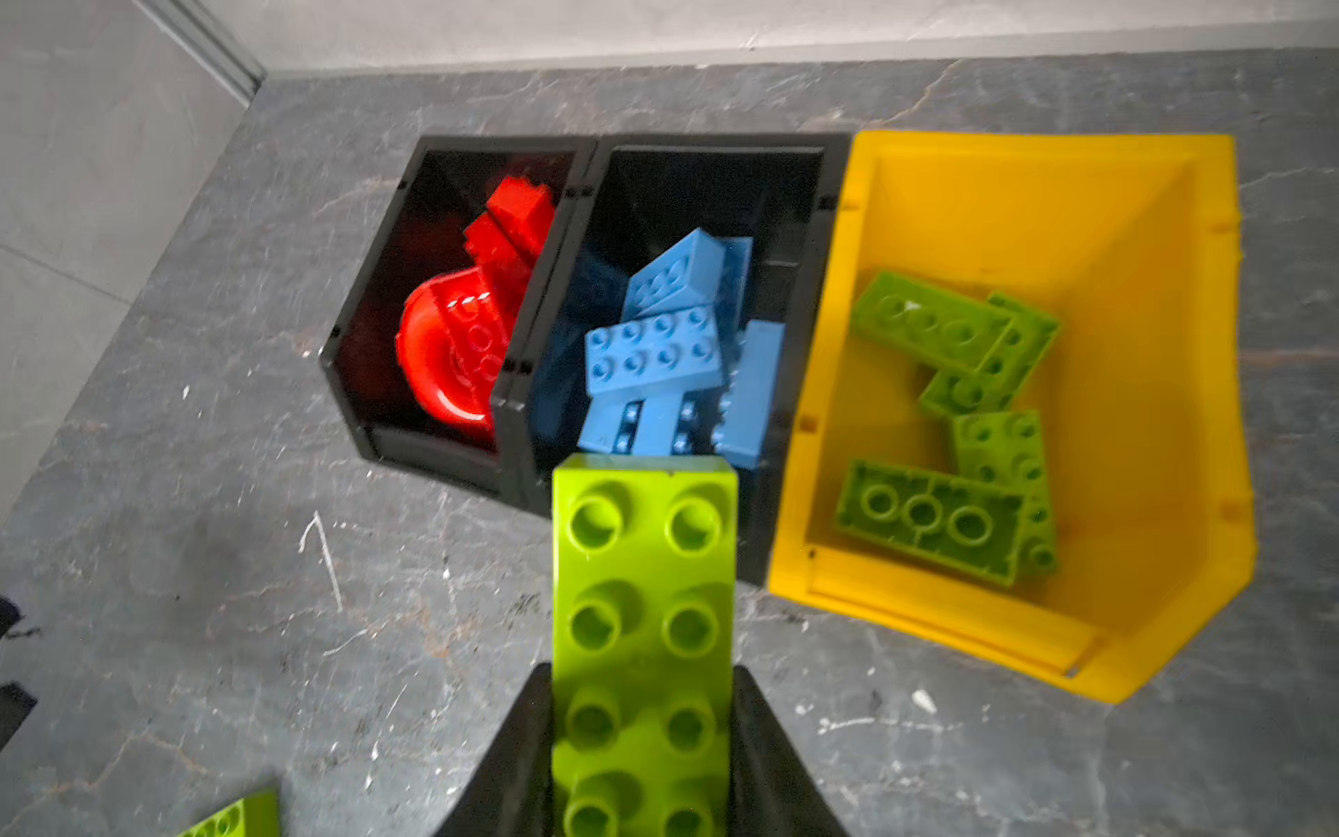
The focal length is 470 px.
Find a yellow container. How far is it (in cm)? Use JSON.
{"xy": [1090, 224], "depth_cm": 18.9}
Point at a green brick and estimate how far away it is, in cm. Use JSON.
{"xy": [946, 518], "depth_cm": 18.7}
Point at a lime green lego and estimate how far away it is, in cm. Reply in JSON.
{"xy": [644, 513], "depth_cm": 7.9}
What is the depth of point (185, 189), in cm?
55.2
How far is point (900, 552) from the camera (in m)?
0.203
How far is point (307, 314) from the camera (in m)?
0.386
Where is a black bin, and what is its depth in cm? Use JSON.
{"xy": [760, 187], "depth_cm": 22.4}
